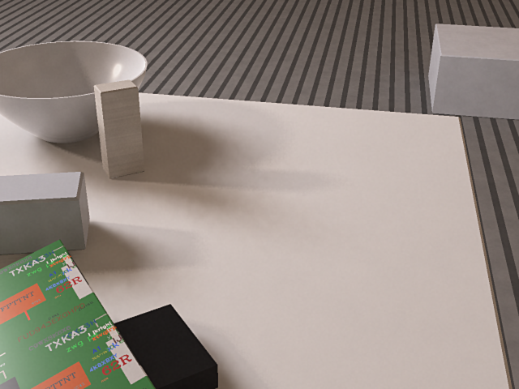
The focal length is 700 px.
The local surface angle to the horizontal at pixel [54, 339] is 14°.
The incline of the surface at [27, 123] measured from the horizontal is 50°.
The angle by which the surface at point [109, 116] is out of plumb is 0°.
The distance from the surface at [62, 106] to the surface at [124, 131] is 5 centimeters.
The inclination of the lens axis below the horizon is 29°.
